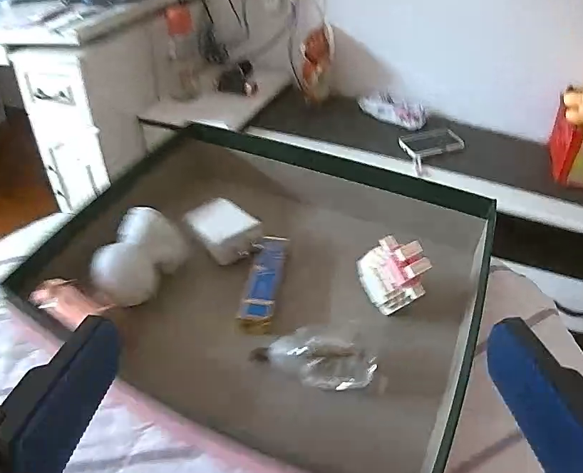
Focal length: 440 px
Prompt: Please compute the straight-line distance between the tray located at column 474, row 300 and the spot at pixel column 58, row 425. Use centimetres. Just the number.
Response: 24.4

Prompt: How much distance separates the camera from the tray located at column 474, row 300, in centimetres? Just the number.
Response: 25.7

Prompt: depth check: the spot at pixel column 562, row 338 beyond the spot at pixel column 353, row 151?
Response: no

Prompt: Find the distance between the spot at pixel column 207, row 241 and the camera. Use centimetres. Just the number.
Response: 31.7

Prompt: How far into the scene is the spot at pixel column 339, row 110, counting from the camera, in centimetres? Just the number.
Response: 117.1

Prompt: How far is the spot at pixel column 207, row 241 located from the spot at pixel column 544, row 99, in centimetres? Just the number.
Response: 108.8

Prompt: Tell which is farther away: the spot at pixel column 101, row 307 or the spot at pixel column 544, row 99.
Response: spot at pixel column 544, row 99

